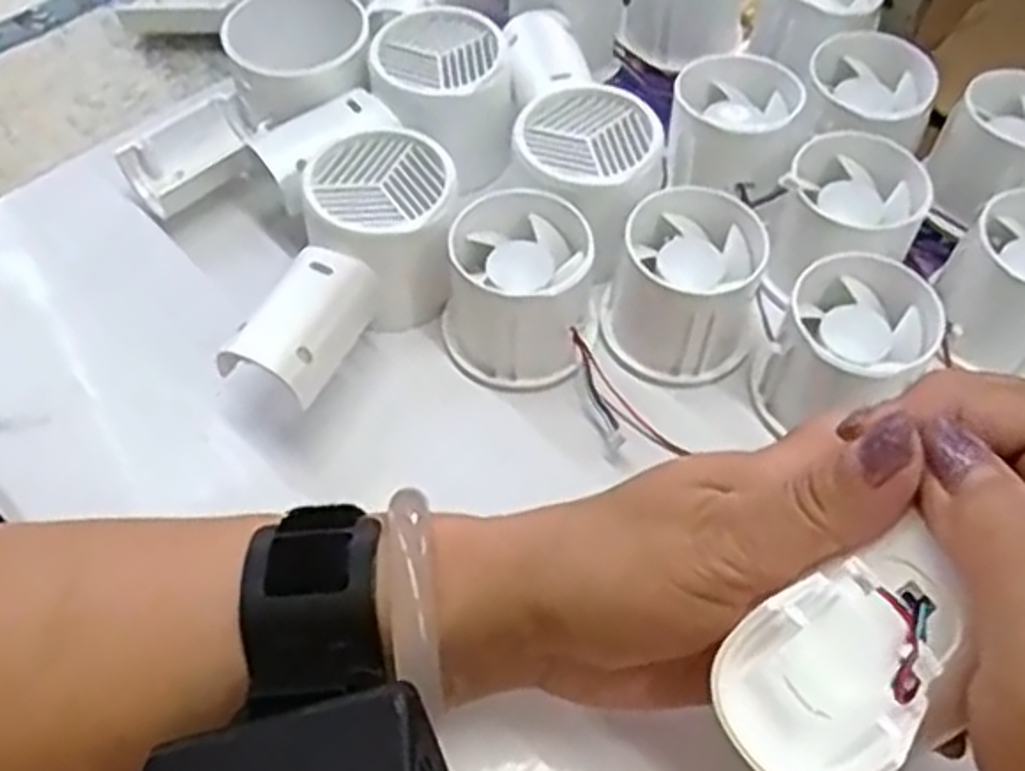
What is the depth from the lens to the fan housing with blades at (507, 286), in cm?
37.5
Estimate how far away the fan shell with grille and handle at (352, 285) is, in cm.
37.7
